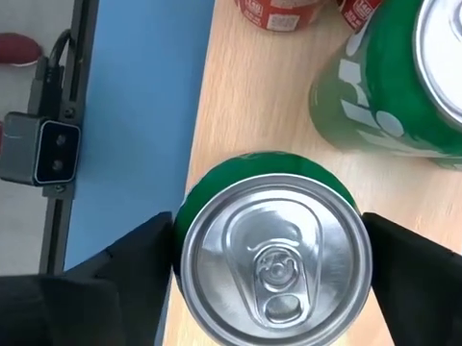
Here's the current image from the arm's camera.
1. Considering only the red can at (x=277, y=14) and the green can at (x=428, y=87), is the red can at (x=277, y=14) in the foreground or the background?
the background
2. Sweeping your gaze up the frame from its lower edge, which would you notice first, the red can at (x=277, y=14) or the green can at (x=428, y=87)?
the green can
3. Loading items starting from the right side of the image, is the green can at (x=428, y=87) loaded after or before the red can at (x=277, y=14)?
before
4. If the green can at (x=428, y=87) and the red can at (x=277, y=14) swapped places, would the green can at (x=428, y=87) end up farther left in the picture?
yes
5. If the green can at (x=428, y=87) were put where the red can at (x=277, y=14) is and the red can at (x=277, y=14) where the green can at (x=428, y=87) is, would the red can at (x=277, y=14) be moving away from the camera?
no
